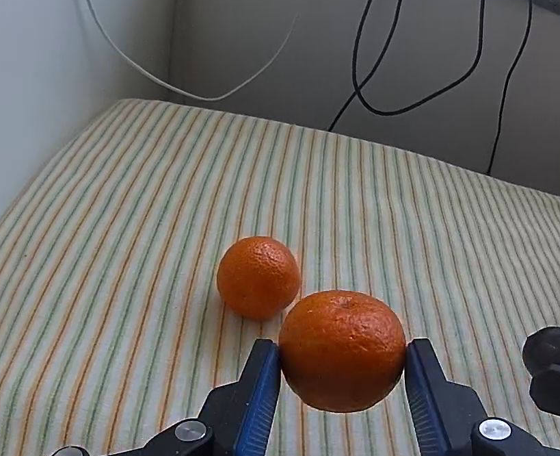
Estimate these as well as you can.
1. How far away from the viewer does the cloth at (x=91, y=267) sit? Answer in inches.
Roughly 7.9 in from the viewpoint.
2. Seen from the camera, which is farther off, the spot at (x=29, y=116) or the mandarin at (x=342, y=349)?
The spot at (x=29, y=116), it's more distant.
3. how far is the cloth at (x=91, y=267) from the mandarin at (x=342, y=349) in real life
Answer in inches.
Just about 5.7 in.
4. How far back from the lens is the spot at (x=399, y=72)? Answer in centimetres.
I'd estimate 41.9 cm.
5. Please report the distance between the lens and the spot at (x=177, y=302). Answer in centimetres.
Close to 19.5 cm.
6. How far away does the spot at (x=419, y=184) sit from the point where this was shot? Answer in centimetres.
About 29.6 cm from the camera.
